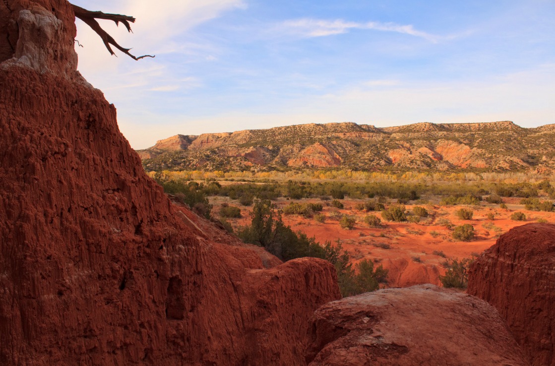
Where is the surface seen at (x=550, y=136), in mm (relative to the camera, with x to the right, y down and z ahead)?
(53067, -9005, 72312)

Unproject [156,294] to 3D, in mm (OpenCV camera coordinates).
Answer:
(-1430, 1327, 4418)

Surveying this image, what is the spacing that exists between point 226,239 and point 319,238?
13.0 meters

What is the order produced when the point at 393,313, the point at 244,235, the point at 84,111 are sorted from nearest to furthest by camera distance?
the point at 393,313 → the point at 84,111 → the point at 244,235

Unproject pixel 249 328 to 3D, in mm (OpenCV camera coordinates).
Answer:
(-414, 2124, 5453)

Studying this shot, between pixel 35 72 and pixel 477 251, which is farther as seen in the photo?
pixel 477 251

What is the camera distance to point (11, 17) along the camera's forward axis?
13.8 ft

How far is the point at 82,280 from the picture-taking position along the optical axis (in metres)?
3.77

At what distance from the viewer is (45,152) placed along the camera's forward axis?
3781 mm

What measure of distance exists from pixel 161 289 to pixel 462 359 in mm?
3239

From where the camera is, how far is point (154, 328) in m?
4.30

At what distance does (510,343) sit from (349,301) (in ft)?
5.05

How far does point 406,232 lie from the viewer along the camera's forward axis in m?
23.5

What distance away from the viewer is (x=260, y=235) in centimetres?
1379

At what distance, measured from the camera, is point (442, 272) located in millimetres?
16422

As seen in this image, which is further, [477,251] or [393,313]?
[477,251]

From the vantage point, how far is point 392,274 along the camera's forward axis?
54.3 feet

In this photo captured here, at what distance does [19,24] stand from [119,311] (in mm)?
3320

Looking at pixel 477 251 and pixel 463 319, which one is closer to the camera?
pixel 463 319

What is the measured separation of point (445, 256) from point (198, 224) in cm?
1480

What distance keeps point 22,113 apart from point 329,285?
5233mm

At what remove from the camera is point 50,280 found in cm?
350

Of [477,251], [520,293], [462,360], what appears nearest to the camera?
[462,360]
